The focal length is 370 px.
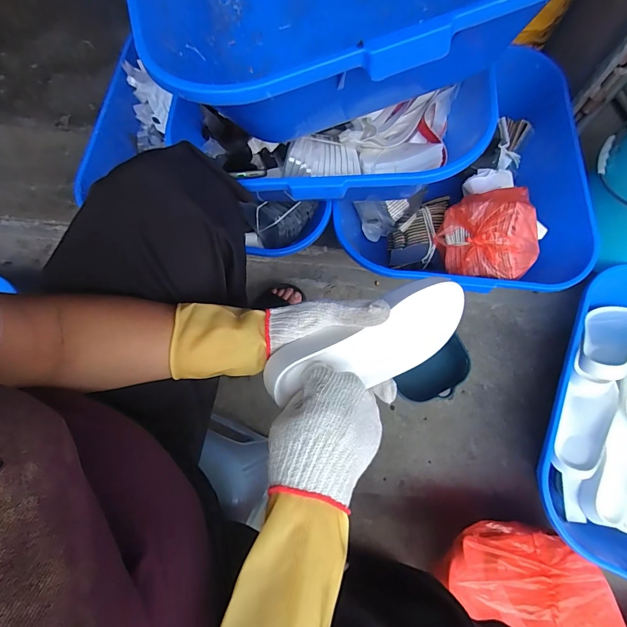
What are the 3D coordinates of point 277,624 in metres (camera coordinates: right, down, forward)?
(-0.025, 0.216, 0.257)

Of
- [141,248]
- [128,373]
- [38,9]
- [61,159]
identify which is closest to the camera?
[128,373]

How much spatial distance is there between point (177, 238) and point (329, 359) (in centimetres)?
21.8

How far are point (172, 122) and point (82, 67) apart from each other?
0.771 metres

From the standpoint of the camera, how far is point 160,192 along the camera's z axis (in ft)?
1.381

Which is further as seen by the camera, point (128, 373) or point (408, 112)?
point (408, 112)

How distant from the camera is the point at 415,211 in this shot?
0.766m

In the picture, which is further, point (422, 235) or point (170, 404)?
point (422, 235)

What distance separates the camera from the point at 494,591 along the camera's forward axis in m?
0.599

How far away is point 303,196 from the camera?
1.831ft

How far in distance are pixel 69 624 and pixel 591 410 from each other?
87.3 centimetres

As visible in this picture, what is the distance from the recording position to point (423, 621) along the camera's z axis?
1.178 feet

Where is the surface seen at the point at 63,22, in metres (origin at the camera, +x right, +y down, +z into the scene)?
(-0.779, -0.908, 1.150)

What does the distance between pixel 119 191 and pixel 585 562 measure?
94.7 centimetres

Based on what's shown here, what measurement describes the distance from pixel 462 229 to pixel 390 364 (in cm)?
42.0

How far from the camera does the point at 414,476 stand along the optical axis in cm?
80.7

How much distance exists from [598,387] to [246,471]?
2.335ft

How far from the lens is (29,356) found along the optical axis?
0.960 feet

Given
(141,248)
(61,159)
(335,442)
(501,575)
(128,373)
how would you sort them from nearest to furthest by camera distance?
(335,442) < (128,373) < (141,248) < (501,575) < (61,159)

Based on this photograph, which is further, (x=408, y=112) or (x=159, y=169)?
(x=408, y=112)

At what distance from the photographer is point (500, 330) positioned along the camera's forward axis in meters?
0.921

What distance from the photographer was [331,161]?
605 mm

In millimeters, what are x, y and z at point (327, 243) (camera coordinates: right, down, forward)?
(33, -171, 895)
